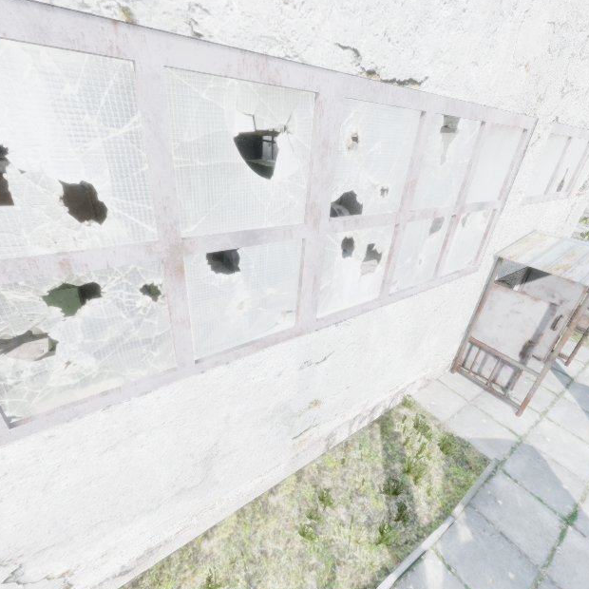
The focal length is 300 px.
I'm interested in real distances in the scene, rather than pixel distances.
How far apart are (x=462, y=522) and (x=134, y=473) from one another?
4.48 metres

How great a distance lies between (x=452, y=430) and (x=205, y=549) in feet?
15.0

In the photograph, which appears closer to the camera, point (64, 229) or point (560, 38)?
point (560, 38)

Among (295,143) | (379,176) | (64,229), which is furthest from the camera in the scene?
(379,176)

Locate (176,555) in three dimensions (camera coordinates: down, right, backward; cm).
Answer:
(325, -147, -384)

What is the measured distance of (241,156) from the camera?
20.5m

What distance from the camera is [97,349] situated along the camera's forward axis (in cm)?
687

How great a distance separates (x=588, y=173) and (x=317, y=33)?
26.9 ft

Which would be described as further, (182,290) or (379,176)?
(379,176)

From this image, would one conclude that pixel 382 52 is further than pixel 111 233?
No

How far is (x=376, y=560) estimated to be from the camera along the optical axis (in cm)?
377

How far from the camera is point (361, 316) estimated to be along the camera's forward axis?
401 centimetres

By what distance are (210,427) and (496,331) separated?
618cm

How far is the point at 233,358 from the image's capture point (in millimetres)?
3057

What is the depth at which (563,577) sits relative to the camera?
3900 millimetres

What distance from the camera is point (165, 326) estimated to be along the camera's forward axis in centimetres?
780

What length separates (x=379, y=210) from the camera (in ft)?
43.5

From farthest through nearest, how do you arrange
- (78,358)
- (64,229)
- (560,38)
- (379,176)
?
(379,176) > (64,229) > (78,358) > (560,38)

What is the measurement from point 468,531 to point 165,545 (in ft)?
13.3

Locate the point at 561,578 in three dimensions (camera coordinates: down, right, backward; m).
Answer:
(3.63, 3.43, -3.89)

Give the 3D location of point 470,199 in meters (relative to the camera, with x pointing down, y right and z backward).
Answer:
(-9.16, 17.10, -29.21)

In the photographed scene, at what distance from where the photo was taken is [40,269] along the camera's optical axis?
1832 mm

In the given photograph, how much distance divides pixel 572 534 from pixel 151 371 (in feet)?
20.1
